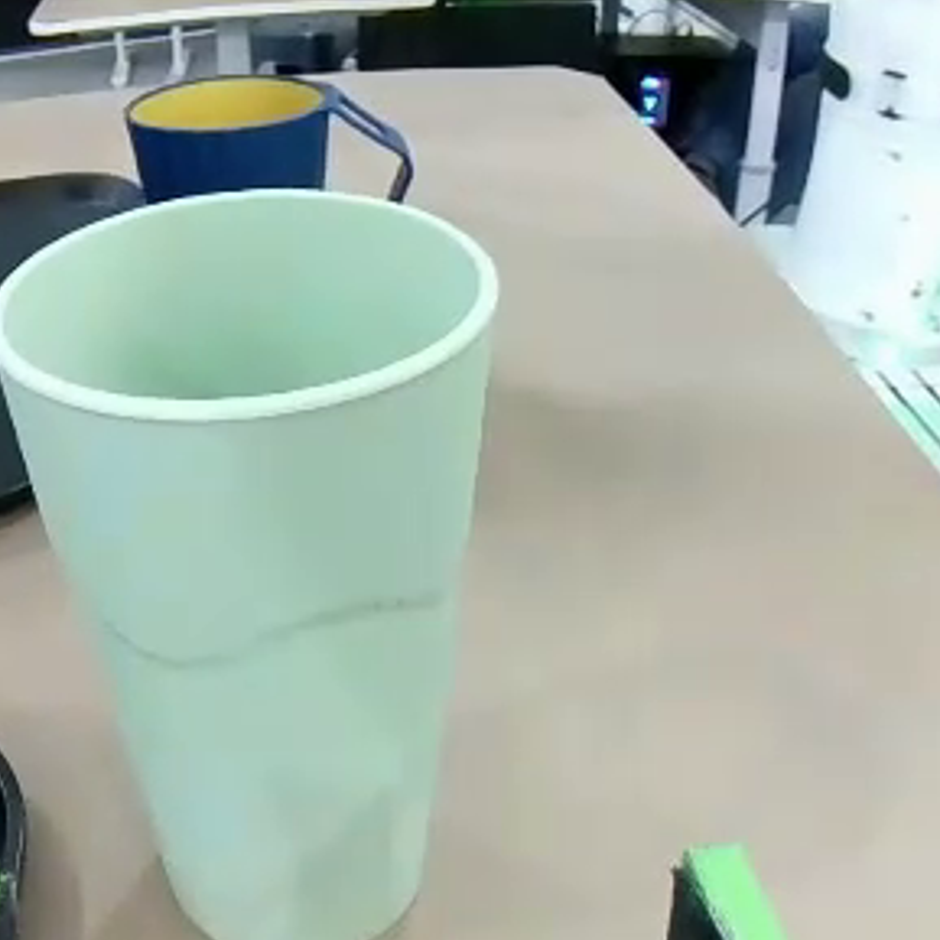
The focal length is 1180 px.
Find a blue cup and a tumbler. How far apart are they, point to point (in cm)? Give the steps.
Blue cup: pixel (248, 134), depth ≈ 39.6 cm
Tumbler: pixel (261, 609), depth ≈ 18.4 cm
Gap in the image plane ≈ 15.9 cm
Depth gap = 39.6 - 18.4 = 21.2 cm
Total distance = √(gap in the image plane² + depth gap²) = √(15.9² + 21.2²) = 26.5 cm
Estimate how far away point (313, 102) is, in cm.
44.0
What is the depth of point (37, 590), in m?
0.377
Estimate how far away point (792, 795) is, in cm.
29.9
